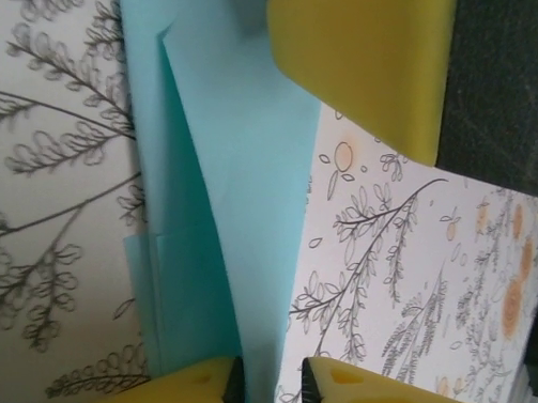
<question>I need to line up with the creased cyan-blue paper plane at <198, 14>. How far sideways? (Unit: cm)</question>
<answer>left: 1.5 cm</answer>
<question>In the approach direction, what's the distance between the fingertips and the creased cyan-blue paper plane at <198, 14>?
a: 1.2 cm
b: 2.6 cm</question>
<answer>b: 2.6 cm</answer>
